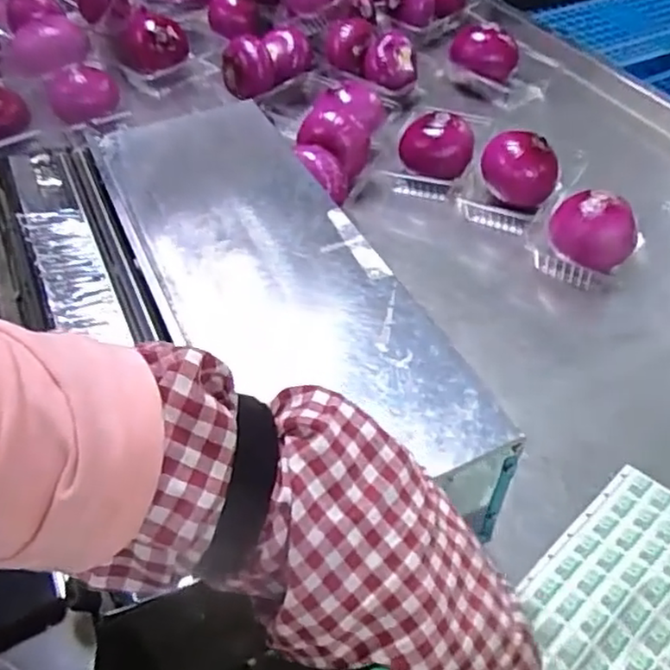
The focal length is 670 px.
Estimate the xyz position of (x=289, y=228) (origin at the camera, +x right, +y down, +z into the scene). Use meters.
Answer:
(-0.040, -0.094, 0.587)

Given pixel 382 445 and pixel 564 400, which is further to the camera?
pixel 564 400

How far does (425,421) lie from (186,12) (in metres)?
1.012

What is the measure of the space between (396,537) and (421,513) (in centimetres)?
1.9

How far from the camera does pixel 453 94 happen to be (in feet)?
3.553

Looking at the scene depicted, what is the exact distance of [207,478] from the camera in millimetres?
258

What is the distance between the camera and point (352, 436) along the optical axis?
11.43 inches

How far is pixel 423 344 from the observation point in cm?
49.3

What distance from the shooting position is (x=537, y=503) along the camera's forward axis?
1.951 ft

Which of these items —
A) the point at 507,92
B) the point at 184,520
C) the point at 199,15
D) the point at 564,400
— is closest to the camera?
the point at 184,520

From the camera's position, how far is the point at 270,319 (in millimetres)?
518

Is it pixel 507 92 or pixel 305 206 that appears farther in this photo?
pixel 507 92

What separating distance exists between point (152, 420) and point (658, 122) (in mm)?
1011

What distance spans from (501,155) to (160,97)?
57.1 cm

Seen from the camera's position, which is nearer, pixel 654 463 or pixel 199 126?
pixel 654 463

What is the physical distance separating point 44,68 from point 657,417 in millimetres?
1003

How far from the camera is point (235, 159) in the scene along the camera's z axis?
0.657 metres

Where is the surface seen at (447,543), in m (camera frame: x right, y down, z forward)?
(0.053, 0.098, 0.313)

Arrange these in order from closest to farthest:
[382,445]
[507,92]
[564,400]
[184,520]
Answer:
[184,520] < [382,445] < [564,400] < [507,92]

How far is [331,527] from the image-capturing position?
0.276 m

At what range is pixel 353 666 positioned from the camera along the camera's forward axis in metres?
0.290

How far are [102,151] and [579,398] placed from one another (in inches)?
21.04

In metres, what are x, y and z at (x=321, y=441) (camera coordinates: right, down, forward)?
(-0.006, 0.044, 0.276)
